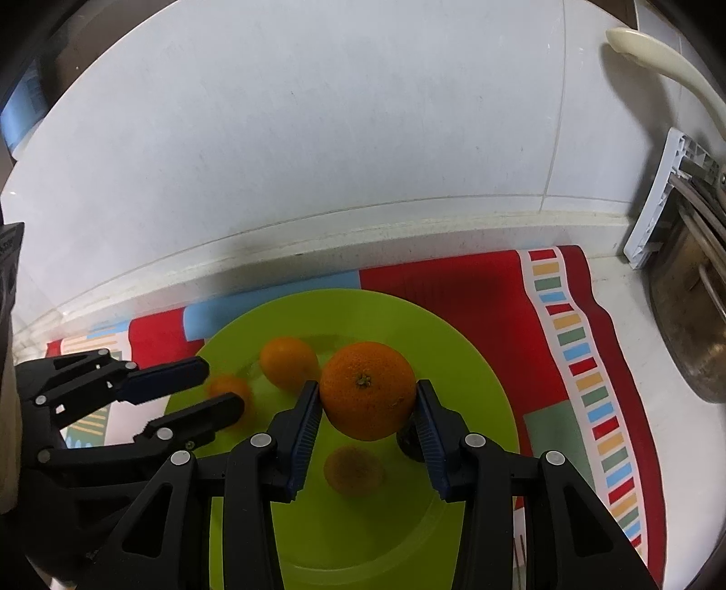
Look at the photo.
### Compared to the blurred fruit located at (353, 468), how much farther from the lens is the green plate located at (472, 363)? Answer in a sentence.
From the viewpoint, the green plate located at (472, 363) is farther than the blurred fruit located at (353, 468) by approximately 32 millimetres.

### Hey, which is nearer the camera, point (293, 162) or the large orange located at (368, 390)? Answer in a sentence.
The nearer to the camera, of point (293, 162) and the large orange located at (368, 390), is the large orange located at (368, 390).

### Assess if point (277, 345) is at a larger distance from the camera than point (424, 290). (Y/N)
N

### Tell me how far into the scene point (448, 153) sits, measured from the camera. Tell me briefly.
The distance from the camera to point (448, 153) is 156 millimetres.

### Could you work out the distance between the large orange located at (368, 390) and the blurred fruit located at (353, 468)? Answer in a sentence.
The blurred fruit located at (353, 468) lies at a distance from the large orange located at (368, 390) of about 49 millimetres.

